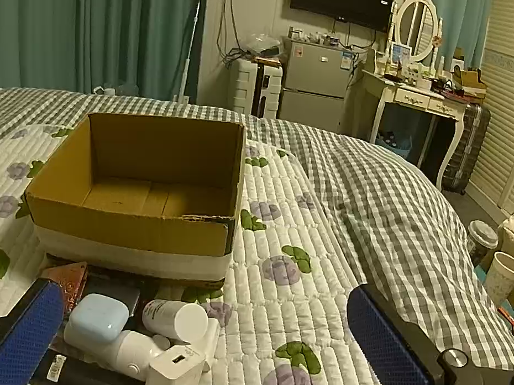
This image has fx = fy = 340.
Of the white charger block and the pale blue earbud case, the shallower in depth is the white charger block.
The longest side of the white bottle is approximately 6.5 centimeters.
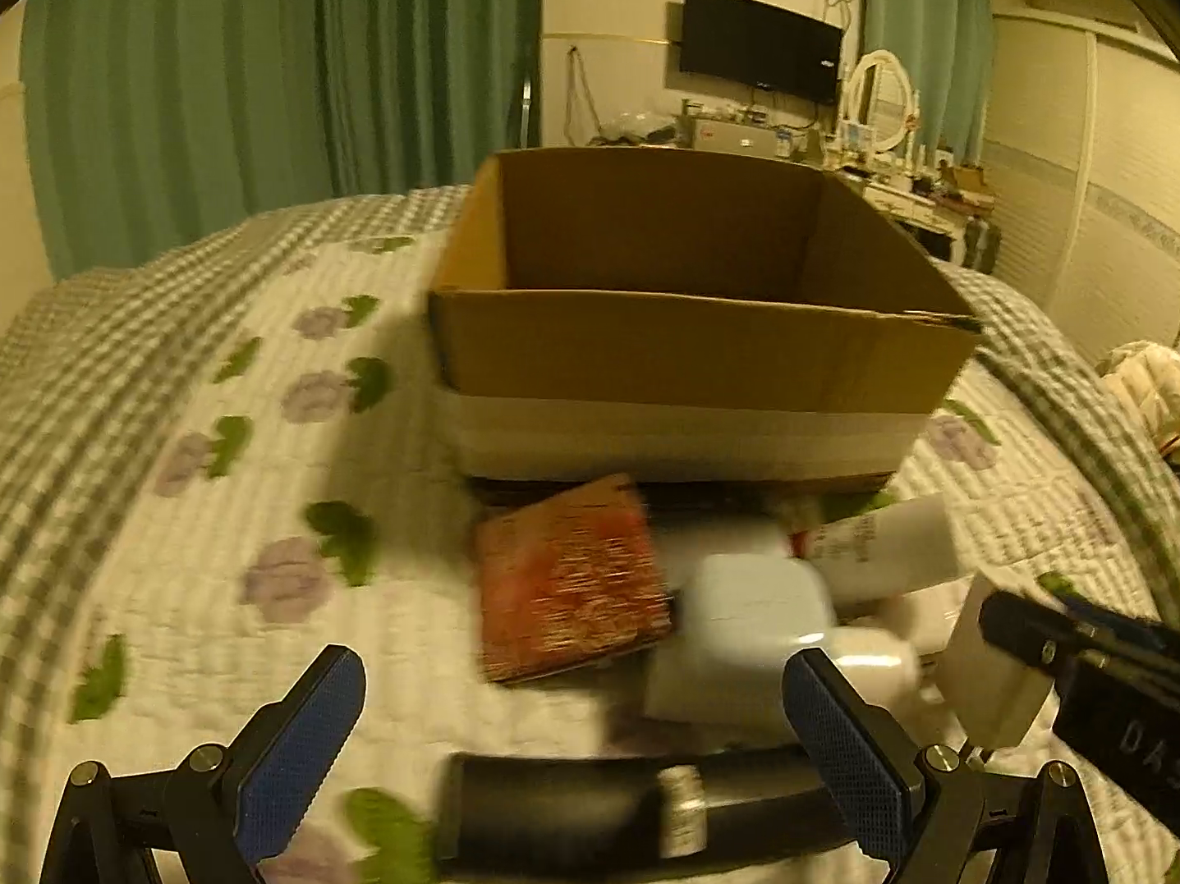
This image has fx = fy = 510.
Of the black cylinder and the open cardboard box, the shallower in depth is the black cylinder.
